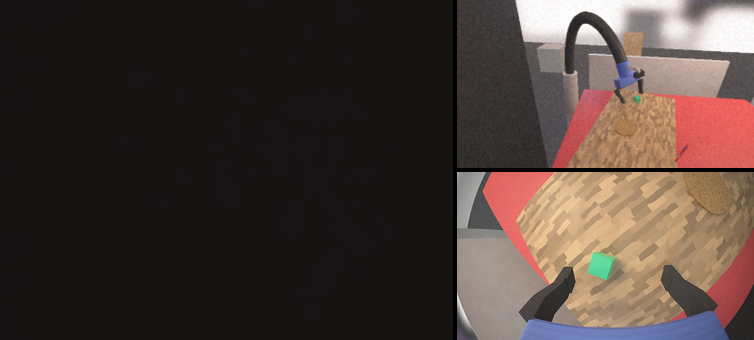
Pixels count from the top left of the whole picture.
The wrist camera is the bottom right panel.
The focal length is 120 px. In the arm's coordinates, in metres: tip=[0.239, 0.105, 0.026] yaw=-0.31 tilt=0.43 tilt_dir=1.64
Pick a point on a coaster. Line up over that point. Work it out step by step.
Coaster: pixel (708, 190)
Where the gripper would land: (620, 270)
Error right in the picture ≈ 0.136 m
Error up in the picture ≈ 0.113 m
Picture right, in the arm's axes = (cos(yaw), sin(yaw)) = (cos(-0.31), sin(-0.31)) = (0.952, -0.305)
Picture up, in the arm's axes = (-sin(yaw), cos(yaw)) = (0.305, 0.952)
Move = error right * picture right + error up * picture up = 0.136 * (0.952, -0.305) + 0.113 * (0.305, 0.952) = (0.164, 0.066) m
Goal = tip + move = (0.239, 0.105) + (0.164, 0.066) = (0.403, 0.171) m
Distance to move = sqrt(0.164^2 + 0.066^2) = 0.177 m
Lined up before moving (within 0.02 m)? 0.177 >= 0.02, so no
